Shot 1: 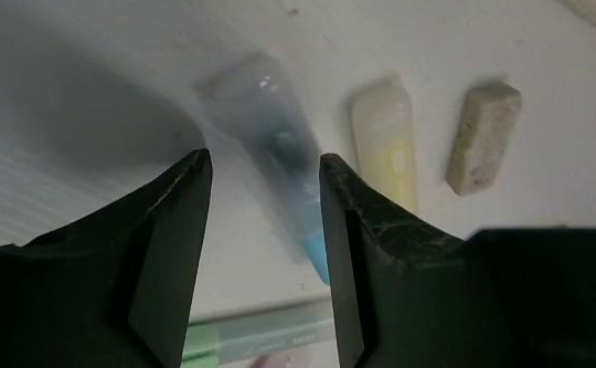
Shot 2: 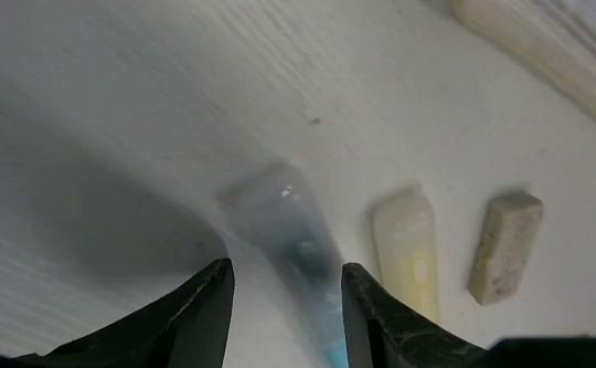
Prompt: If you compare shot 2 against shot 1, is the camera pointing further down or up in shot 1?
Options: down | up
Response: down

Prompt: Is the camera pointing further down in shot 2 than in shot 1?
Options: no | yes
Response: no

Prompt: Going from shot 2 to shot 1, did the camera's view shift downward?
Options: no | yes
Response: yes

